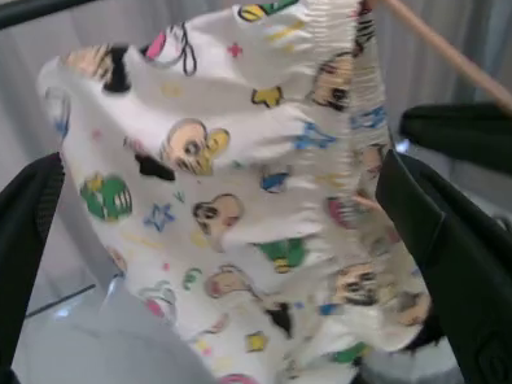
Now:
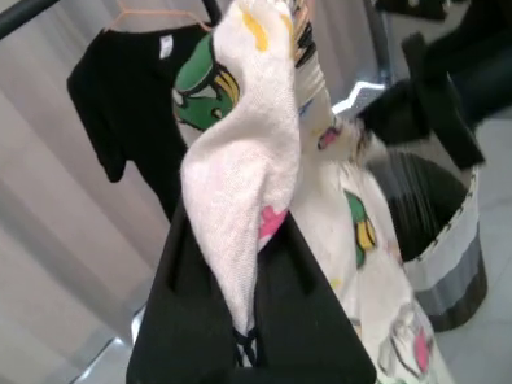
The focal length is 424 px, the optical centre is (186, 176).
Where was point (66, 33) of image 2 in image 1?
out of view
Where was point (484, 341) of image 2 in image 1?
out of view
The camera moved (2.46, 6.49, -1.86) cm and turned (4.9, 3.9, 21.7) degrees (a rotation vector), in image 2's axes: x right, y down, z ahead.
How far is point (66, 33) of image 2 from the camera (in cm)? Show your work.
Match in image 1: out of view, so can't triangulate
Estimated depth ≈ 114.2 cm
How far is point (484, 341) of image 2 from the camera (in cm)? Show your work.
Match in image 1: out of view, so can't triangulate
Estimated depth ≈ 103.6 cm
